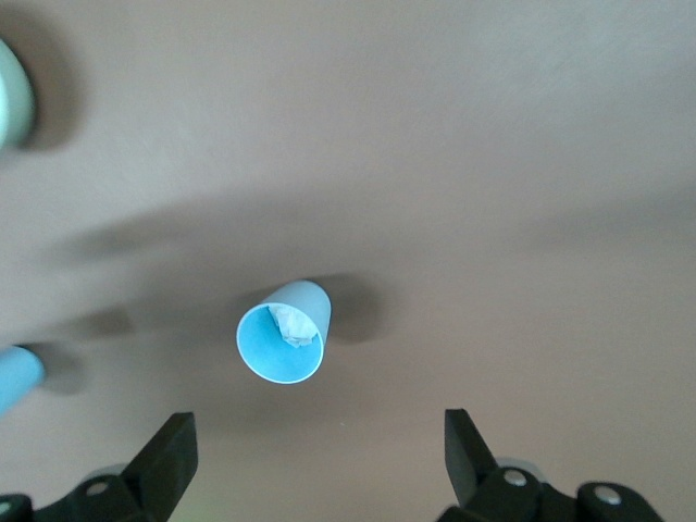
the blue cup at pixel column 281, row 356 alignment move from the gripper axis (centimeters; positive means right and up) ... [-4.9, -4.7]
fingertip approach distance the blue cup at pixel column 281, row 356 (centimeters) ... 20.6
